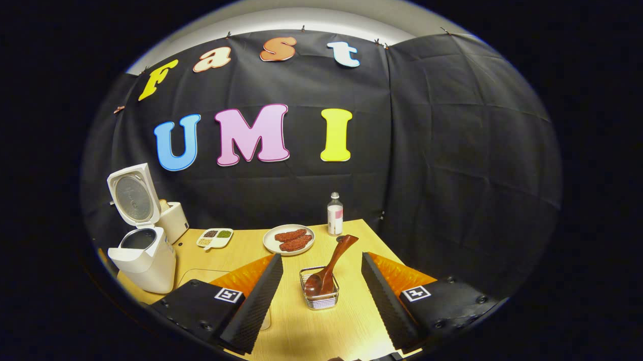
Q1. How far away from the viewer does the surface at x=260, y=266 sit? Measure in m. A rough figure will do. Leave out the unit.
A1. 0.11

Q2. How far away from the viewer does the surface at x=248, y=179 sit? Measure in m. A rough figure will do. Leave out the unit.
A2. 0.71

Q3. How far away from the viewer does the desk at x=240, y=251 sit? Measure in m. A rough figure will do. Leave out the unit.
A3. 0.50

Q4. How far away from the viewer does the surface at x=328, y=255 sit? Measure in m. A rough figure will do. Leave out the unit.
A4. 0.49

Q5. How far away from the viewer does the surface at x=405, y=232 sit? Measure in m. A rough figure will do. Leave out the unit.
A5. 0.81

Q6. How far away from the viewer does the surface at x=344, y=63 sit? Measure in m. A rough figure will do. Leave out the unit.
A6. 0.71

